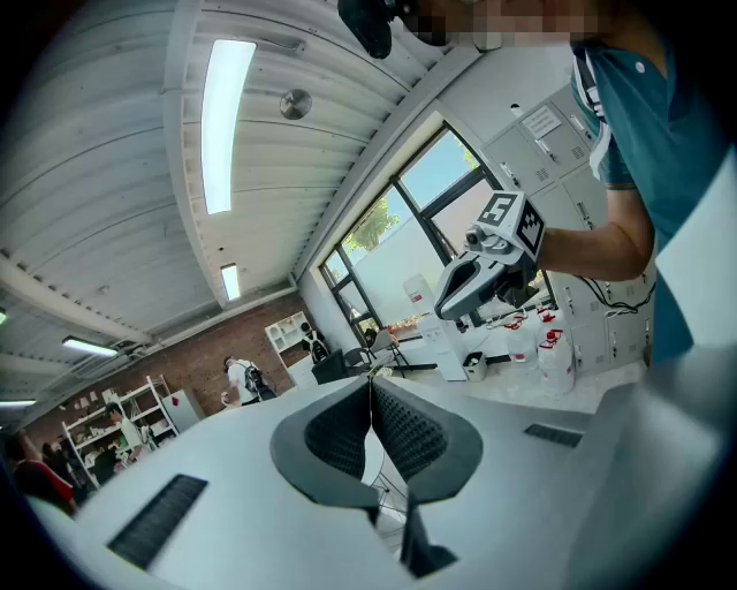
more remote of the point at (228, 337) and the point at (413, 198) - the point at (228, 337)
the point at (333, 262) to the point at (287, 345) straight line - 2.9 m
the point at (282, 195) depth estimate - 2.4 m
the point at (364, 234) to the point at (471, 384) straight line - 3.5 m
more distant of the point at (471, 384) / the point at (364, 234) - the point at (364, 234)
